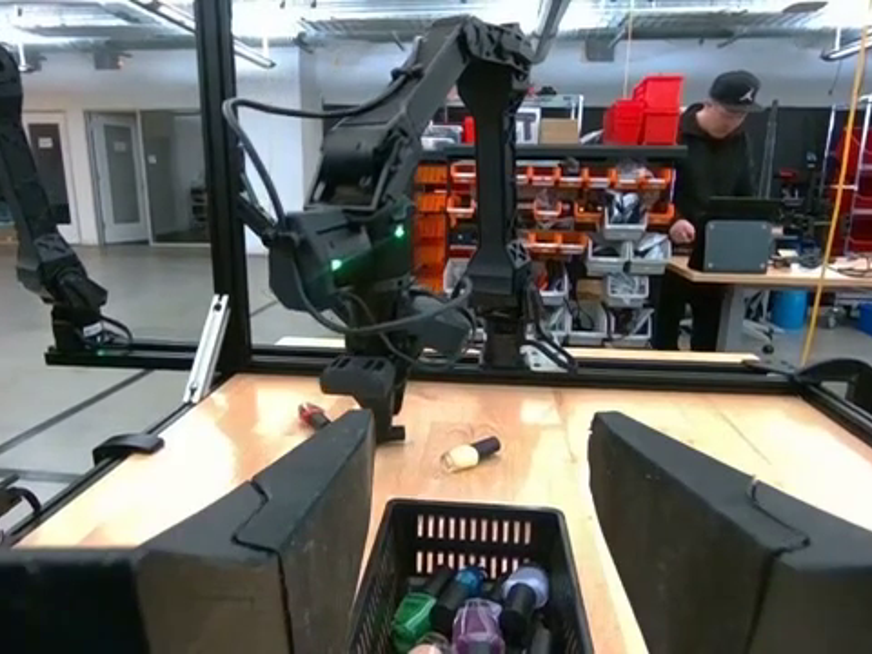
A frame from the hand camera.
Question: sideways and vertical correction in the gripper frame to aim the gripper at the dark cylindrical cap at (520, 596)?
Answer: 4.9 cm to the right / 20.9 cm down.

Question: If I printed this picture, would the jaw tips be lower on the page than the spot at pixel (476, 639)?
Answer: No.

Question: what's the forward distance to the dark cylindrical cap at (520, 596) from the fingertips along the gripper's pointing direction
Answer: Around 16.9 cm.

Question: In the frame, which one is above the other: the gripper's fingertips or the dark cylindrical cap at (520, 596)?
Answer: The gripper's fingertips.

